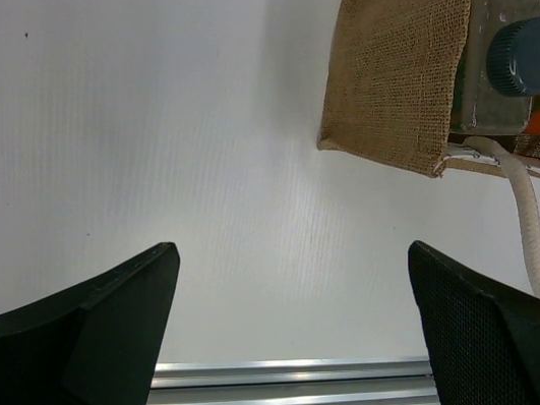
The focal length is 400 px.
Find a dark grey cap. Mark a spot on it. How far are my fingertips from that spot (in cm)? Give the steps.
Where the fingertips would meet: at (289, 252), depth ≈ 14.9 cm
Dark grey cap: at (527, 50), depth ≈ 18.0 cm
Forward = object depth − fingertip depth = 18.0 − 14.9 = 3.1 cm
Right of the fingertips ≈ 10.9 cm
Down from the fingertips ≈ -8.8 cm
Straight-line distance = √(forward² + right² + down²) = √(3.1² + 10.9² + (-8.8)²) = 14.3 cm
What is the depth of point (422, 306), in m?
0.133
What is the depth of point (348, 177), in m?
0.365
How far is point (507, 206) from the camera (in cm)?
42.5
